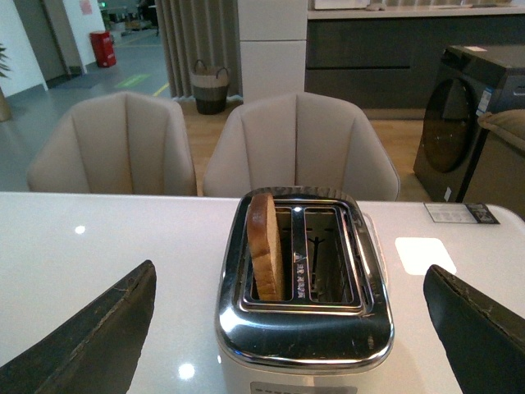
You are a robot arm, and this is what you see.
<question>how far left right up down to get on the silver toaster seen at [304, 312]
Give it in centimetres.</question>
<answer>Right 2.7 cm, down 14.6 cm</answer>
<question>Is the bread slice seen at [265, 245] less than 40 cm from where the fingers end? Return a boolean.</question>
<answer>True</answer>
<question>Camera-to-silver toaster seen at [304, 312] range, in centimetres?</question>
<answer>27.1 cm</answer>
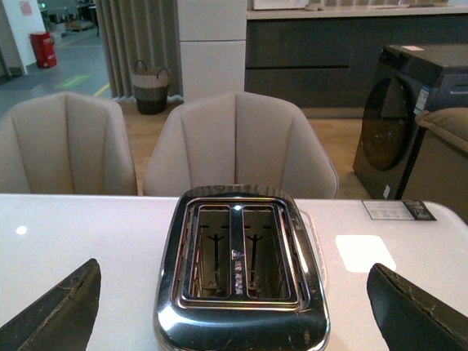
<question>how far left right up down to get on the toaster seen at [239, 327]
Give it in centimetres.</question>
<answer>Right 1.8 cm, down 14.9 cm</answer>
<question>Camera-to-toaster range, in centimetres?</question>
<answer>25.9 cm</answer>
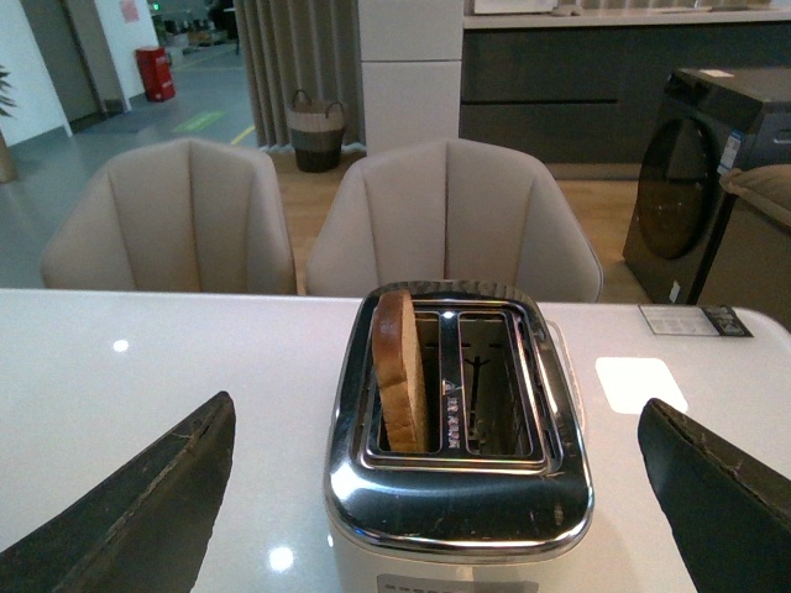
<question>how far left right up down to get on the toaster seen at [457, 493]
Give it in centimetres.</question>
<answer>Right 2.5 cm, down 14.8 cm</answer>
<question>Camera-to-bread seen at [401, 370] range, in centimetres?</question>
<answer>29.7 cm</answer>
